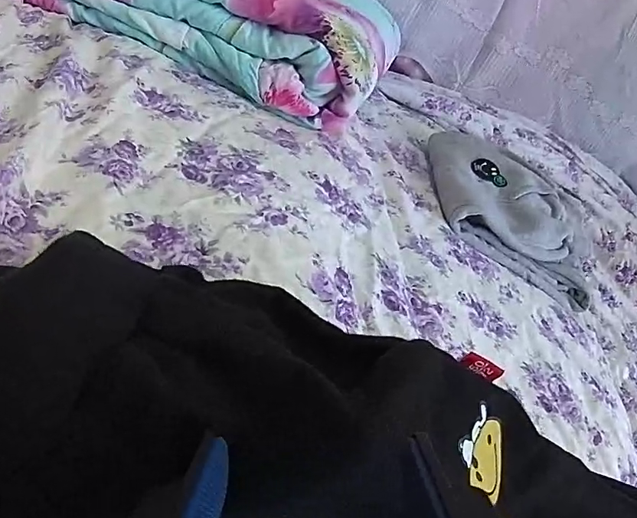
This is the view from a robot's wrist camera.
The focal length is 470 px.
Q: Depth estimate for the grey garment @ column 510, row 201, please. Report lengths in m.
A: Around 0.534 m.
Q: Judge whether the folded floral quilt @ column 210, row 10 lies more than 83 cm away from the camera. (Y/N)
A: N
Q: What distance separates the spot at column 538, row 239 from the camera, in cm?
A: It's roughly 51.4 cm from the lens.
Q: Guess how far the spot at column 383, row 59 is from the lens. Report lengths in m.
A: 0.572 m or so.
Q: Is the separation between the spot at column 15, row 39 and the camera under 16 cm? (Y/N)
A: N
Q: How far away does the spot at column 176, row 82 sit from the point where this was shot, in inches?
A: Its depth is about 15.3 in.
